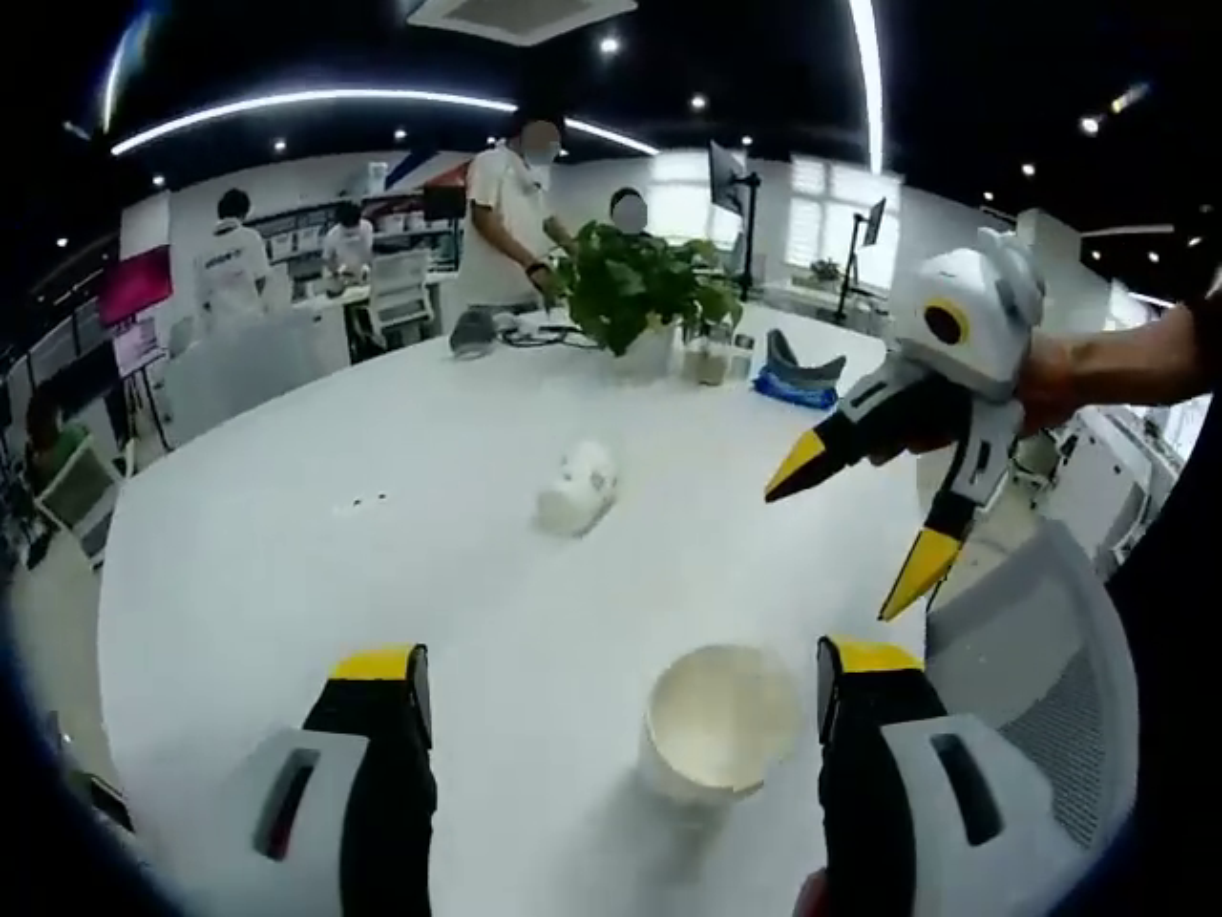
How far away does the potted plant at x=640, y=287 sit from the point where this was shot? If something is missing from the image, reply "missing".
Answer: Approximately 65.8 cm.
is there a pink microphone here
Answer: No.
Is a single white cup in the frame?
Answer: Yes.
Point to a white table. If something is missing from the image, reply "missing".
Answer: x=344, y=574
